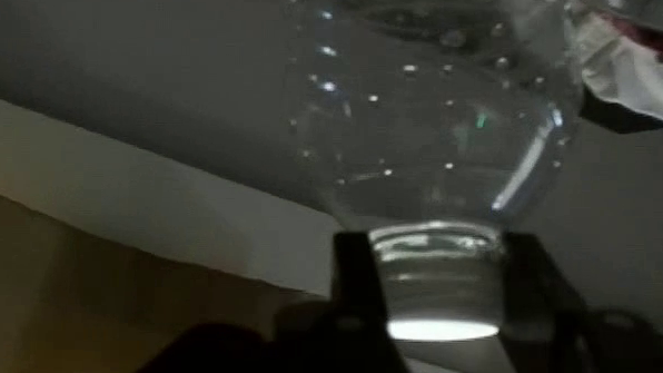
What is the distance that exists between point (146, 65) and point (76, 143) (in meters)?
0.139

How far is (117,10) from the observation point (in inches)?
35.74

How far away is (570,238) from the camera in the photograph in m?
1.149

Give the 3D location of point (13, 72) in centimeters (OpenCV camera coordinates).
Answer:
(-34.1, -12.2, 85.8)

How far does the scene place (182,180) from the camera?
899 mm

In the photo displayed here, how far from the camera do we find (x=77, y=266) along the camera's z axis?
787mm

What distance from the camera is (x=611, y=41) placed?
1.825ft

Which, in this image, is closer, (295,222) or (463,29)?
(463,29)

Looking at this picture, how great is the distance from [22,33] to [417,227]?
806 millimetres

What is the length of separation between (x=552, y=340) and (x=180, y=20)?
85.9 centimetres

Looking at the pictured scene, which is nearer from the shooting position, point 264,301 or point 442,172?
point 442,172

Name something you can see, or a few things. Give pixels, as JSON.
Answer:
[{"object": "clear water bottle", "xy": [434, 45]}]

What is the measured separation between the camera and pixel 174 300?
813mm

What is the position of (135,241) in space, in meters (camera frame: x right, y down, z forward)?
(-0.206, 0.057, 0.845)

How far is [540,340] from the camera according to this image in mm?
144

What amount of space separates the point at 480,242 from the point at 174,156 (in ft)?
2.692

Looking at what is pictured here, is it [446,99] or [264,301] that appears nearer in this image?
[446,99]

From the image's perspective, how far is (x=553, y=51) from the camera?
15.8 centimetres
